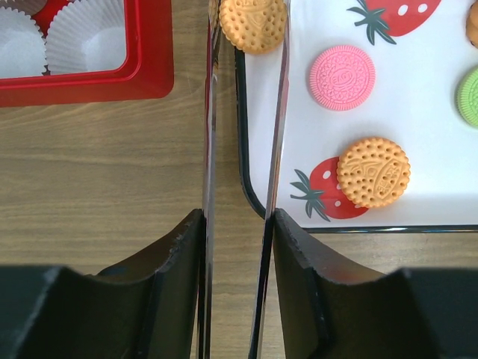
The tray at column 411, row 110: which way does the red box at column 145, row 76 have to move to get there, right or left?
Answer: right
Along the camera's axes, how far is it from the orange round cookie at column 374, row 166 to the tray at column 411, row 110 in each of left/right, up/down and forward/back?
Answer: 28 millimetres right / 39 millimetres up / 5 millimetres forward
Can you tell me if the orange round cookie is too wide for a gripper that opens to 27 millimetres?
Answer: yes
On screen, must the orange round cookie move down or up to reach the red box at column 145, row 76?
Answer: up
